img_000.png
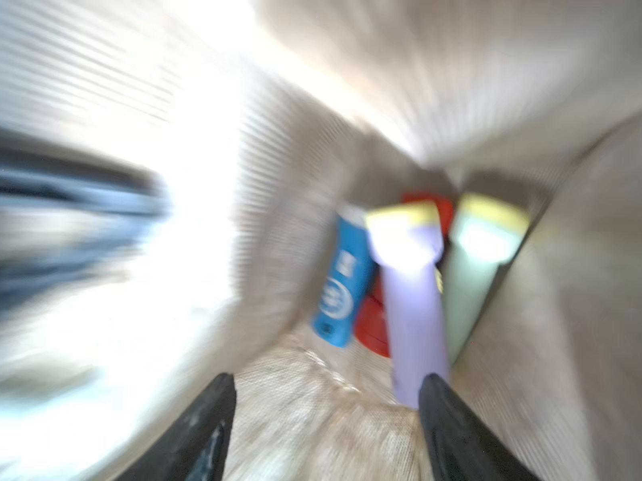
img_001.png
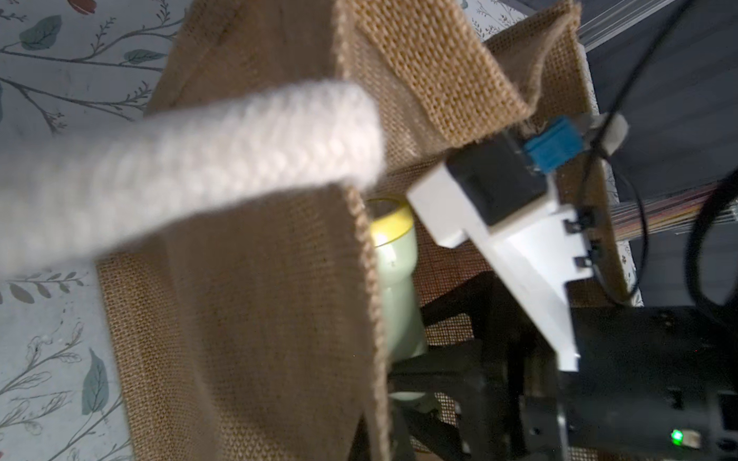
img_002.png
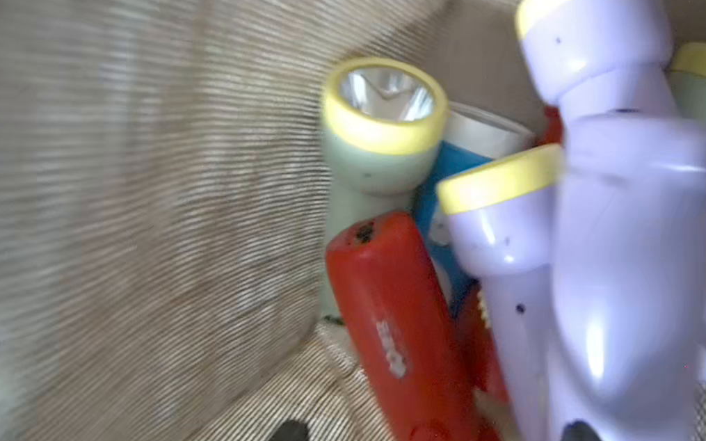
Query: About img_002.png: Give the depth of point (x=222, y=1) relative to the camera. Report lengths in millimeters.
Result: 113 mm
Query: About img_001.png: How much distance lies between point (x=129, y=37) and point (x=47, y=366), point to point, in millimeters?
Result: 217 mm
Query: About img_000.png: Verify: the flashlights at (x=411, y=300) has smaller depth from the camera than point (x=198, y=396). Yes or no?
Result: No
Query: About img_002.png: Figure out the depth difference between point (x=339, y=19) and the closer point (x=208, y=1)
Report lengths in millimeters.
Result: 34 mm
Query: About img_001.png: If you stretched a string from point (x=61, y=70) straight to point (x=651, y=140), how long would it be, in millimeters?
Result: 868 mm
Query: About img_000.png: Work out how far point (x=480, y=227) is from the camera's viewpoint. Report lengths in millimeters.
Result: 173 mm
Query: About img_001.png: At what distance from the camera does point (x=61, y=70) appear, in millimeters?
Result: 240 mm
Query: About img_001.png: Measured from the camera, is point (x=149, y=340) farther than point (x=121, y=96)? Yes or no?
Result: No
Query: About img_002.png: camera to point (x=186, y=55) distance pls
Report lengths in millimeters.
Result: 115 mm
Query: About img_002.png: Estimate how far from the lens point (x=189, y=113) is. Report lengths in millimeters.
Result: 126 mm
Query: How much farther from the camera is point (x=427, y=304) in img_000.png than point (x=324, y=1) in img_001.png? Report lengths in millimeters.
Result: 97 mm
